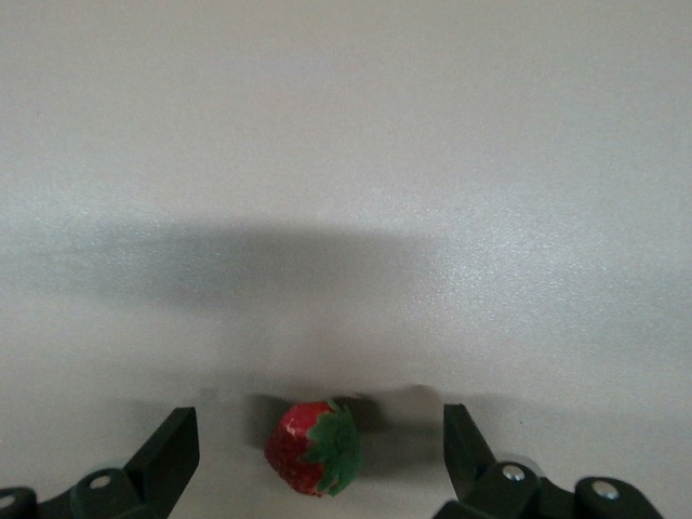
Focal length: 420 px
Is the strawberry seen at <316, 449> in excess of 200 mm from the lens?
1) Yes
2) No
2)
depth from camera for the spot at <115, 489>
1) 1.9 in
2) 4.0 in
2)
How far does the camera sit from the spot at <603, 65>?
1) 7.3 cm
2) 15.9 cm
2)
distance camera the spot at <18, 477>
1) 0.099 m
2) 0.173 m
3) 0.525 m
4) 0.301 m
2)
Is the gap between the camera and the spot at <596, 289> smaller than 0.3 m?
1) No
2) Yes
2)
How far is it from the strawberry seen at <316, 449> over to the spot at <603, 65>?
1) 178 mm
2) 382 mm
1)
